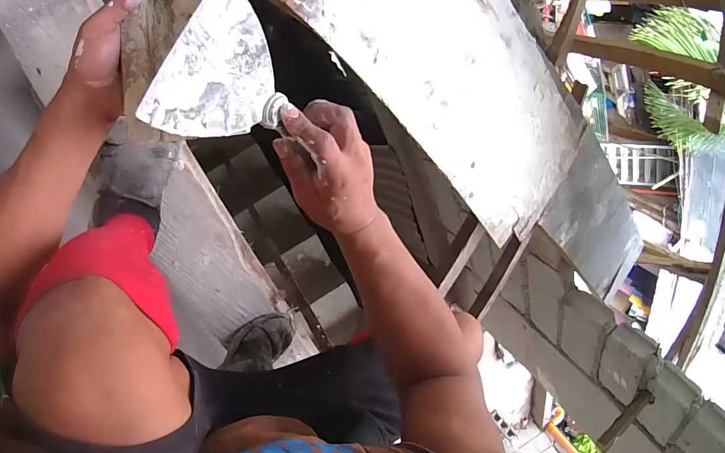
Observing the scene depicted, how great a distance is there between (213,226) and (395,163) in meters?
1.490

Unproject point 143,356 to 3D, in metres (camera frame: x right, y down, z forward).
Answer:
(-0.115, 0.075, 0.189)

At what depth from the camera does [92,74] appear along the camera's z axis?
26.0 cm

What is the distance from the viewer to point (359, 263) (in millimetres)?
432

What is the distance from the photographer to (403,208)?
2141 millimetres

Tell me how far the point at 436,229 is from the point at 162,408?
6.834ft

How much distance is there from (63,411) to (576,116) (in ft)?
3.519

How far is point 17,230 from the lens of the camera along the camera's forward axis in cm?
23.3

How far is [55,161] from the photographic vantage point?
0.261m

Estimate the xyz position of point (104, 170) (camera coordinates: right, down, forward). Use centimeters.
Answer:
(-35.5, -7.5, 47.1)

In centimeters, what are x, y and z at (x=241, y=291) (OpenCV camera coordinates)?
(-21.6, 12.1, 70.4)

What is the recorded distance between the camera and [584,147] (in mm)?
929

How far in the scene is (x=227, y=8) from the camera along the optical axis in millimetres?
283

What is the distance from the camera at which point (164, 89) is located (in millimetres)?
254

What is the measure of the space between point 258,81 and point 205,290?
46.0 cm

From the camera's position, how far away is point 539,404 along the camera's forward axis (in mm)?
3441
